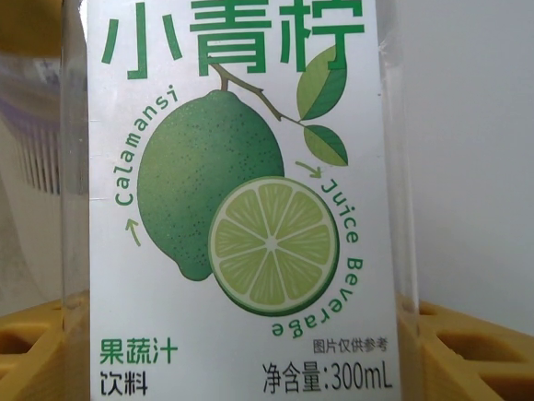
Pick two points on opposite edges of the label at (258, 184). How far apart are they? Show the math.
Actual size ≈ 5.1 cm
Edge pixels: (90, 187), (385, 183)
Size in pixels = √((385 − 90)² + (187 − 183)²) = 295 px
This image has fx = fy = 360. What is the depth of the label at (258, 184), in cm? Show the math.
Distance from the camera = focal length × actual size ÷ size in pixels = 360 × 5.1 ÷ 295 = 6.2 cm
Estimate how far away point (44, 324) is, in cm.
7.2
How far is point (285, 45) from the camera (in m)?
0.064
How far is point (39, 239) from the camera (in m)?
0.414
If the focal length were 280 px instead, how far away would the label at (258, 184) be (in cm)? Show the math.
Distance from the camera = focal length × actual size ÷ size in pixels = 280 × 5.1 ÷ 295 = 4.8 cm
